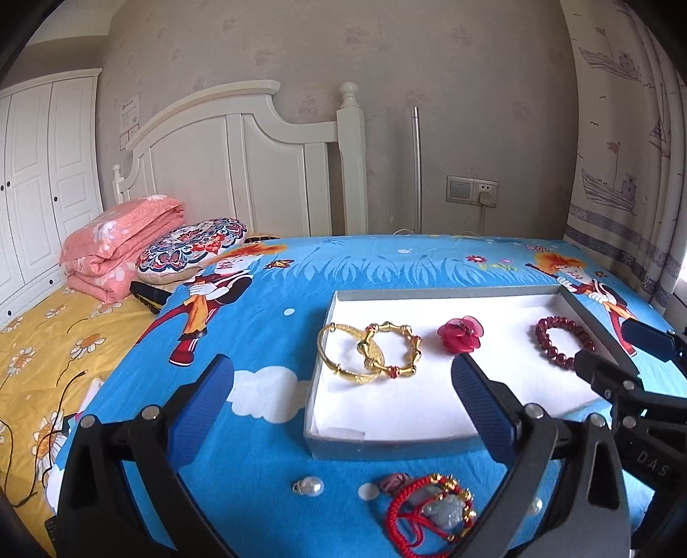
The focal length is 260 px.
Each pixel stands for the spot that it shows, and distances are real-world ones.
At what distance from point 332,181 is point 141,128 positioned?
1065 mm

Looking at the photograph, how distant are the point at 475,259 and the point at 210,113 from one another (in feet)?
3.427

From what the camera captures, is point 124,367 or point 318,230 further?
point 318,230

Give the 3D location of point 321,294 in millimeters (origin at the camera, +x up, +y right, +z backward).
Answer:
(-15, -27, -334)

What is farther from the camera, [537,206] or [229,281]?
[537,206]

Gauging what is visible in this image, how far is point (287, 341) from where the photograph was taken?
0.840 ft

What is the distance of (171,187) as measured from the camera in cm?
100.3

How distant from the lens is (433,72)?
598 mm

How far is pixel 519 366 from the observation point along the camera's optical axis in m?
0.192

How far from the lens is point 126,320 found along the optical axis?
0.588m

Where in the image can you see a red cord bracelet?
[430,510]

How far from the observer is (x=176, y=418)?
0.063 meters

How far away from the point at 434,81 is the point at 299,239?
2.182 ft

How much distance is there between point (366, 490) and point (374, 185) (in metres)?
0.839

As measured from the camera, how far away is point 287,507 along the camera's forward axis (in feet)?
0.368

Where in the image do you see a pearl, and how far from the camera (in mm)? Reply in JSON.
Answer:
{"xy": [310, 487], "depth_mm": 118}

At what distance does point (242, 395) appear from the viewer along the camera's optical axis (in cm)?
19.3

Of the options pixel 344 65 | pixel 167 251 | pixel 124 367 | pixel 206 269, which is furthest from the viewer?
pixel 344 65

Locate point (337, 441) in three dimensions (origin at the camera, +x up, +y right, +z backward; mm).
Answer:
(-87, -3, -127)
